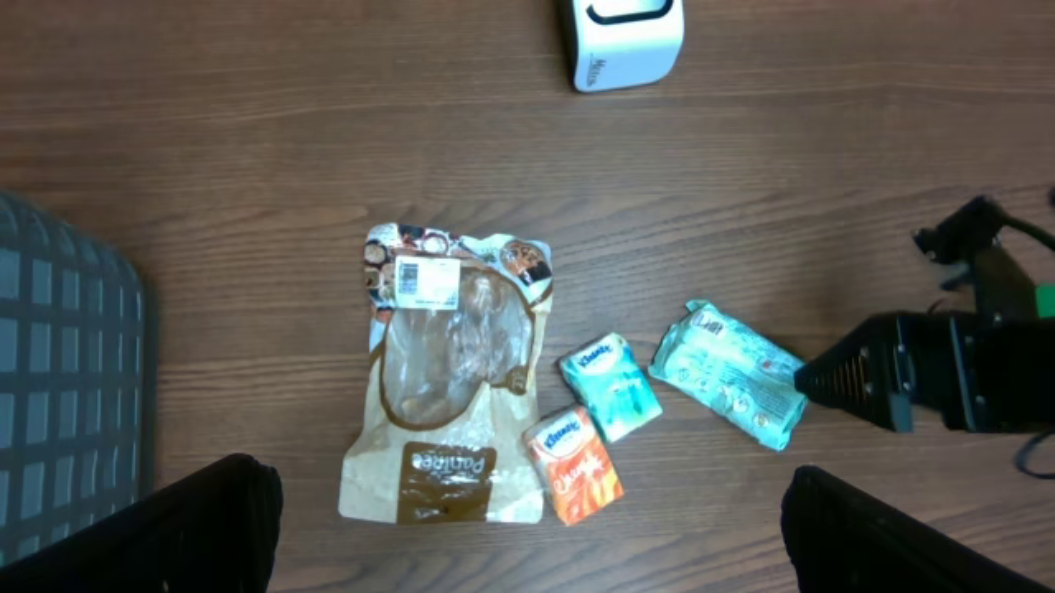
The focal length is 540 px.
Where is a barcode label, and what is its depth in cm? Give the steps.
Pixel: (426, 274)
Endpoints: (396, 281), (459, 284)
Apparent size = √((459 - 396)² + (284 - 281)²) = 63 px
Actual size ≈ 4.7 cm
Depth = focal length × actual size / apparent size = 540 × 4.7 / 63 = 40.3 cm
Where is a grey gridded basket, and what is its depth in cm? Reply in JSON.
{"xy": [75, 396], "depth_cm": 30.3}
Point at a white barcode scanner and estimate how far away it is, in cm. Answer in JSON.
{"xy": [623, 33], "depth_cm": 41.9}
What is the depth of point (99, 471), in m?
0.324
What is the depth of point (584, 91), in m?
0.474
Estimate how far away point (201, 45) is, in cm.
45.6
